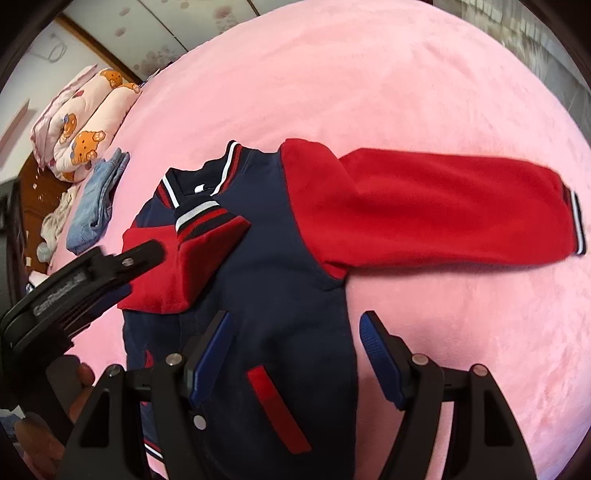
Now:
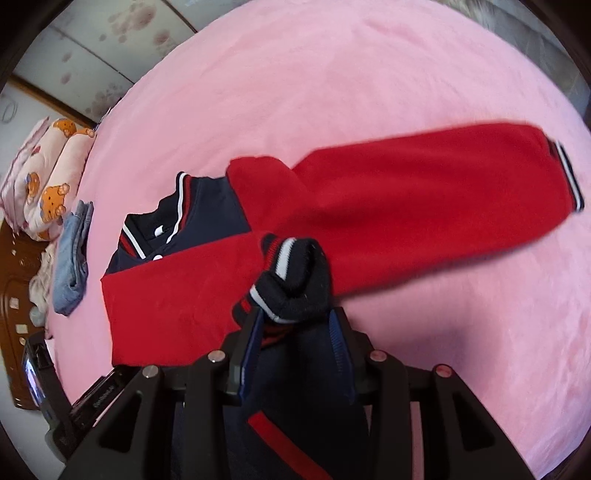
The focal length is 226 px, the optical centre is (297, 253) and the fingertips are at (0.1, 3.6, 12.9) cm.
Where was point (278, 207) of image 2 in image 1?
[321, 187]
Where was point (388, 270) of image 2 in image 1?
[402, 260]
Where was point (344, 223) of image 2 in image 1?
[374, 212]
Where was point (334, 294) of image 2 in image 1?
[352, 271]
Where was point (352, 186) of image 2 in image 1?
[387, 184]
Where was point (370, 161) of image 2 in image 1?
[406, 167]
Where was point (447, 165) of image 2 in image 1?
[469, 186]
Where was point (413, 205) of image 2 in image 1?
[434, 211]
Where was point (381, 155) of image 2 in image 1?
[416, 165]
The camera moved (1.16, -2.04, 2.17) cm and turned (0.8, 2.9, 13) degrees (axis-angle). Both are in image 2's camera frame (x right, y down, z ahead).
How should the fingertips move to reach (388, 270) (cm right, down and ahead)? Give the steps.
Same point in image 1: (402, 260)
Lens distortion: too large to triangulate
Depth ~ 12.5 cm
Right of the camera ~ 5.3 cm
Down from the camera ~ 1.0 cm
From the fingertips = (right, down, depth) - fingertips = (5.3, 1.0, 12.5) - (0.1, 3.6, 12.9) = (5.2, -2.6, -0.4) cm
Between the fingers? no
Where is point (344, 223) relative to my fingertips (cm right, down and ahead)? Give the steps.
Same point in image 1: (374, 212)
Lens distortion: too large to triangulate
Depth ~ 13.9 cm
Right of the camera = (x - centre x) * depth / focal length = (344 - 297) * 13.9 / 226 = 2.9 cm
Down from the camera = (y - centre y) * depth / focal length = (223 - 253) * 13.9 / 226 = -1.8 cm
From the fingertips = (right, down, depth) - fingertips = (2.9, -1.8, 13.9) - (0.1, 3.6, 12.9) = (2.8, -5.4, 1.0) cm
Between the fingers? no
